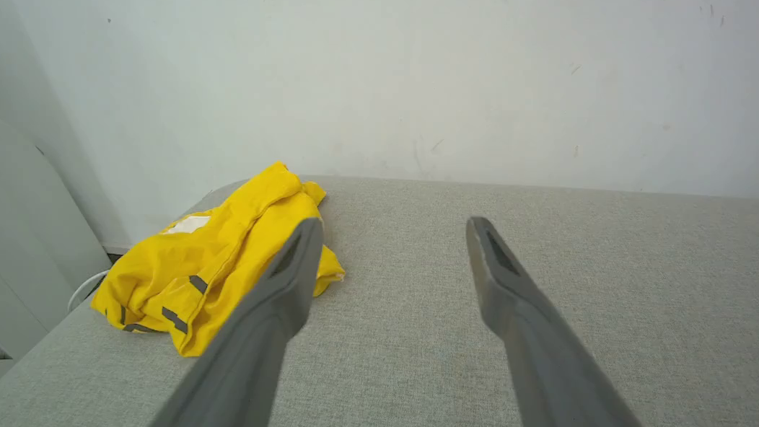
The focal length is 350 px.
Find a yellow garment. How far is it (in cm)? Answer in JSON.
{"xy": [177, 283], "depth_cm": 28.2}
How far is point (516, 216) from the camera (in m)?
0.40
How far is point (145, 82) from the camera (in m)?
0.66
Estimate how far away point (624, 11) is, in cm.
47.7
